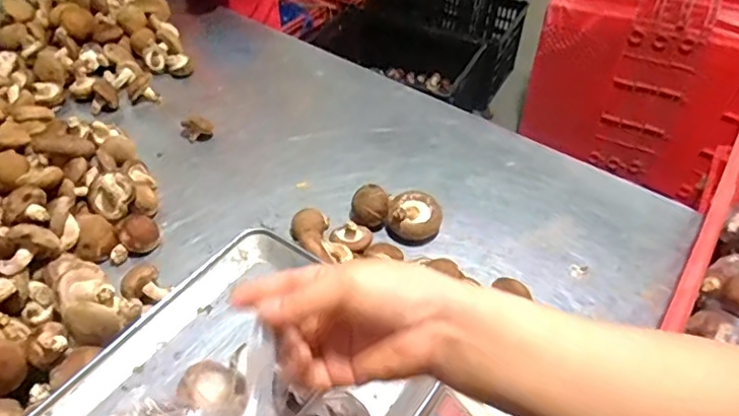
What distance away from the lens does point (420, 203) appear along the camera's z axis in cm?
71.9

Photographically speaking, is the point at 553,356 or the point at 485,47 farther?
the point at 485,47

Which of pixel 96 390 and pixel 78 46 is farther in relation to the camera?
pixel 78 46

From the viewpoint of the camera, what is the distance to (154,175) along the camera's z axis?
79.0cm

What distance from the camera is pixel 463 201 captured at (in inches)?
30.31

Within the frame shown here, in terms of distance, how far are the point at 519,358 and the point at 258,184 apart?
0.53 m

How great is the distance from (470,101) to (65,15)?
5.100 feet

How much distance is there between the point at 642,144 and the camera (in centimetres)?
187.0

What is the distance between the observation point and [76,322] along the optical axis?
1.840ft

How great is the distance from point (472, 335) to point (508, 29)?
2.17m

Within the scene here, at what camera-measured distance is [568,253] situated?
717 millimetres

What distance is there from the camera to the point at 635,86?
1761 millimetres

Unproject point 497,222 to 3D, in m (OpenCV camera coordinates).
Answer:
(0.167, 0.019, 0.743)

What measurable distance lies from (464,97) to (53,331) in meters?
1.84

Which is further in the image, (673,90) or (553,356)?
(673,90)

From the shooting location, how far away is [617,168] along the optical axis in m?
1.98

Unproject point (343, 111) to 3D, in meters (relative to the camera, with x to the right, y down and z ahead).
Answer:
(-0.040, -0.151, 0.888)

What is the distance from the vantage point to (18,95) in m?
0.83

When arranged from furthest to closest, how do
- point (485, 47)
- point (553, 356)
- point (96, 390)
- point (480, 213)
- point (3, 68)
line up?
1. point (485, 47)
2. point (3, 68)
3. point (480, 213)
4. point (96, 390)
5. point (553, 356)

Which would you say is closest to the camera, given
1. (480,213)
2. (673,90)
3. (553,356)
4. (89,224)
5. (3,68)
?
(553,356)

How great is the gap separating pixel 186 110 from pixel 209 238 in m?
0.28

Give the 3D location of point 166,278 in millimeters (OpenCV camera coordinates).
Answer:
(-237, 83, 668)

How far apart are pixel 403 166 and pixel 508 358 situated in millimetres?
523
